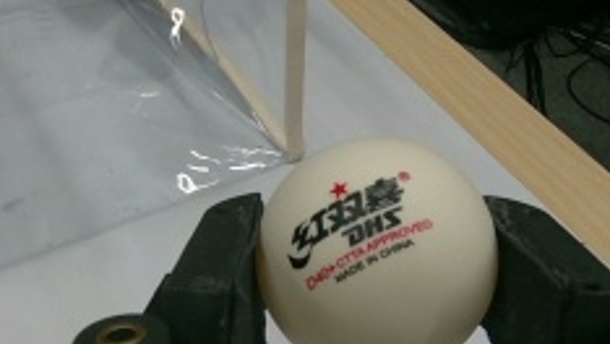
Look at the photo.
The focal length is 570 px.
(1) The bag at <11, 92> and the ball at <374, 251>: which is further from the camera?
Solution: The bag.
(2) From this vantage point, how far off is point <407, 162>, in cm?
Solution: About 9.0cm.
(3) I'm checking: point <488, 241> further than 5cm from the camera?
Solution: Yes.
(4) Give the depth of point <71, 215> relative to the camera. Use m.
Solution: About 0.304m.
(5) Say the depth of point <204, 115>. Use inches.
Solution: About 14.6in.
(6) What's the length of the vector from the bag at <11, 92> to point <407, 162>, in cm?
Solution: About 33.9cm.
